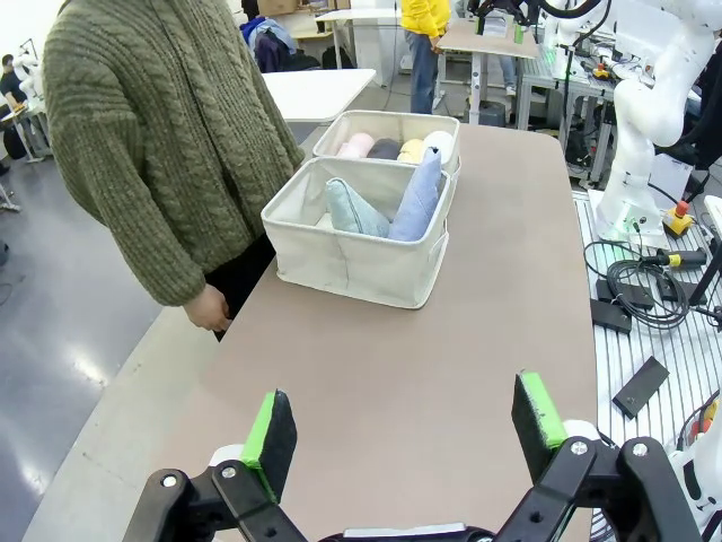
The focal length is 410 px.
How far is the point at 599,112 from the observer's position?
2.376 meters

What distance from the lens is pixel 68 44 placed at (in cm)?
41.0

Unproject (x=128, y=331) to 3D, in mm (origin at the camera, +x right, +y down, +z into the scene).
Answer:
(-1180, 280, 1847)

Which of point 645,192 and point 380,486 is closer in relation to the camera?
point 380,486

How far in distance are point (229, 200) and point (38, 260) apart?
8.939 ft

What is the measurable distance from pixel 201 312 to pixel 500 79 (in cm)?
367.0

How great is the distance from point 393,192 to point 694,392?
0.765 m

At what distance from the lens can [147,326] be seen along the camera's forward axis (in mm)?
1855

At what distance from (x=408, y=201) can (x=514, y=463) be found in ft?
1.424

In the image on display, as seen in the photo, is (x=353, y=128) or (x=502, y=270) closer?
(x=502, y=270)

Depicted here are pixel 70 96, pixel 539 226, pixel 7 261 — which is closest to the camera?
pixel 70 96

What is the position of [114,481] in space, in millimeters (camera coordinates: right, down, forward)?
(-960, 803, 1259)

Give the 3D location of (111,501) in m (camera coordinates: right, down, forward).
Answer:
(-0.954, 0.865, 1.196)

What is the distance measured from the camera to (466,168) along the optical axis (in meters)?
0.967

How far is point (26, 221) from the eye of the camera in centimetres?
282.3

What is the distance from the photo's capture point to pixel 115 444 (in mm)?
1378

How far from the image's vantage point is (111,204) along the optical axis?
0.519 metres

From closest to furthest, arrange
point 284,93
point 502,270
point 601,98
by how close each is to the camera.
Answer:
point 502,270, point 284,93, point 601,98

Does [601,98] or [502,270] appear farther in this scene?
[601,98]

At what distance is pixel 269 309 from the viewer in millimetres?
691

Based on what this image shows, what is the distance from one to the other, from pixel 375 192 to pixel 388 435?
0.470m

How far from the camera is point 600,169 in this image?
2.319 m

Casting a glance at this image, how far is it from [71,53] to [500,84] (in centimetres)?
374.6
